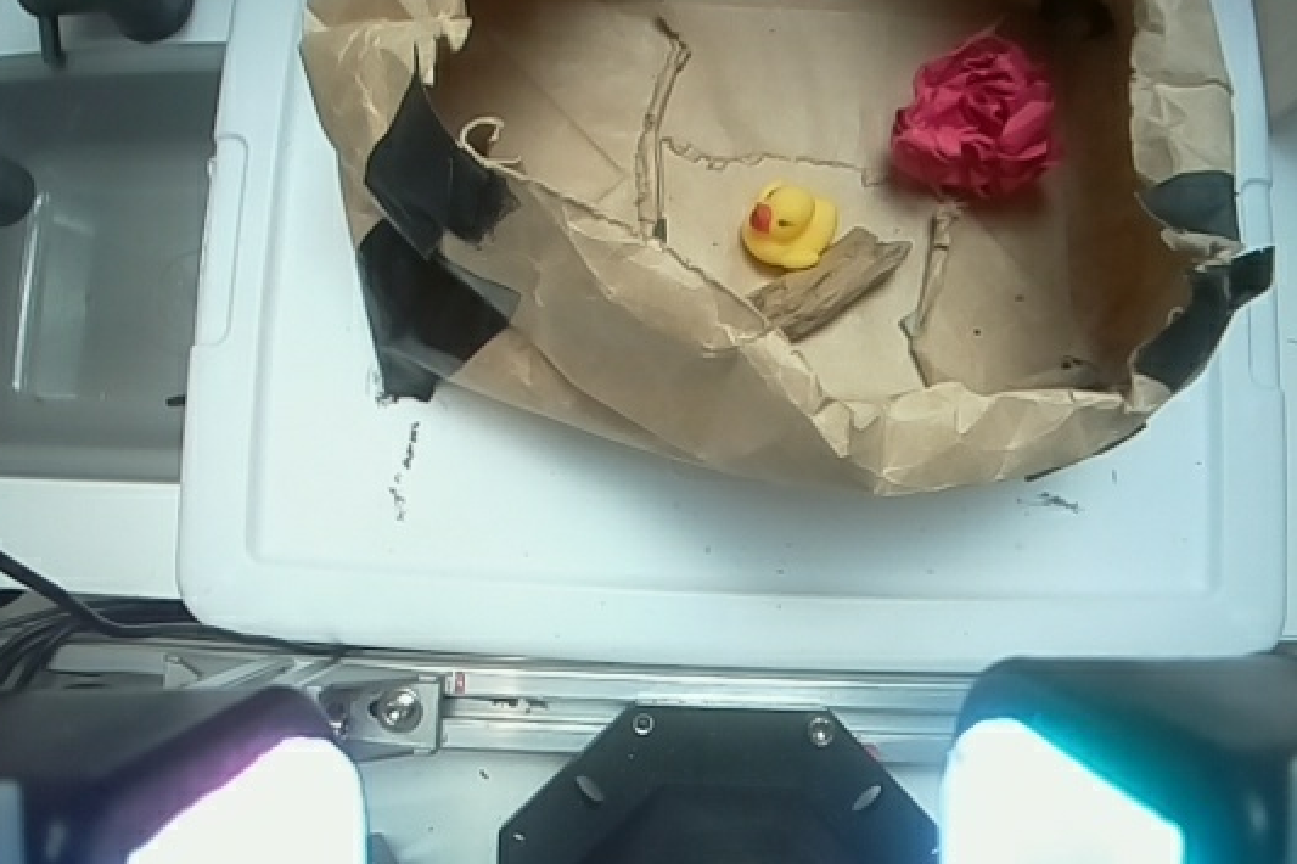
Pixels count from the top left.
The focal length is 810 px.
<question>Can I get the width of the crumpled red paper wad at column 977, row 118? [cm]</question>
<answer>~5.1 cm.</answer>
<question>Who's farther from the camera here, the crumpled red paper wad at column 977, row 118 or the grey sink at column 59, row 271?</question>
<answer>The grey sink.</answer>
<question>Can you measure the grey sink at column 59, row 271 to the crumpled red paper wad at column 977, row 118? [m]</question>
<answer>~0.354 m.</answer>
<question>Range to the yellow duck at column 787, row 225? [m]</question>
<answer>~0.278 m.</answer>
